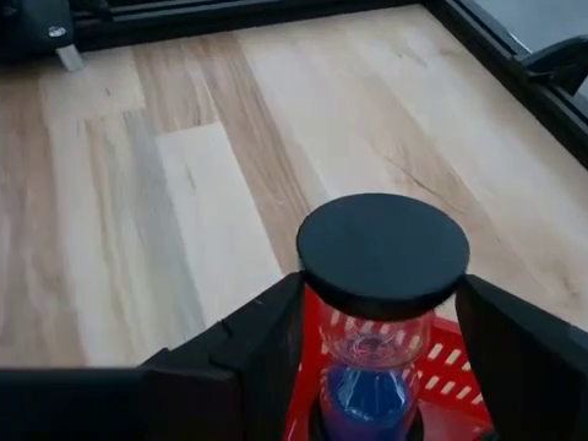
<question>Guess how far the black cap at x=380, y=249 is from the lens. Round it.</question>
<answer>10 cm.</answer>
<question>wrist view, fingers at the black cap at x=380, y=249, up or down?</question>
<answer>Up.</answer>
